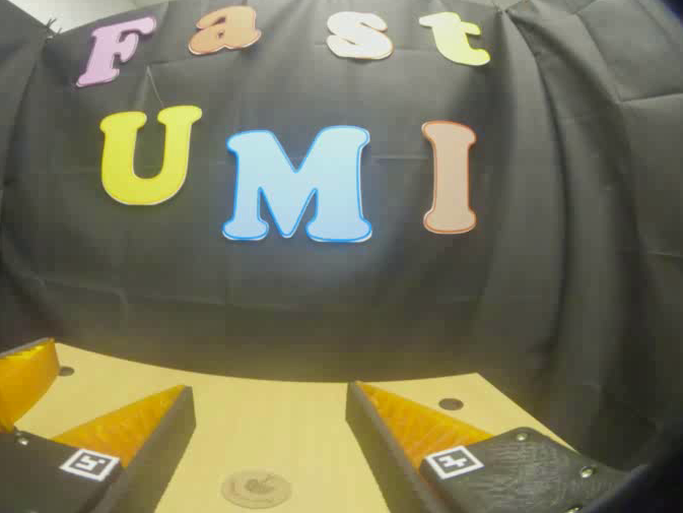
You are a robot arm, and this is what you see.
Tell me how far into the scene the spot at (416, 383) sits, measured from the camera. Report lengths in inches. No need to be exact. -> 27 in
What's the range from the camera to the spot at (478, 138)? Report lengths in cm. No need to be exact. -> 78 cm
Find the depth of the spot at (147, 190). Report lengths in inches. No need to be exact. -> 29 in
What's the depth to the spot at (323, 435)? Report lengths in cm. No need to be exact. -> 49 cm
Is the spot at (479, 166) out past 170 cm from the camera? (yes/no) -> no
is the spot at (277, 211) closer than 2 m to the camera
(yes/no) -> yes
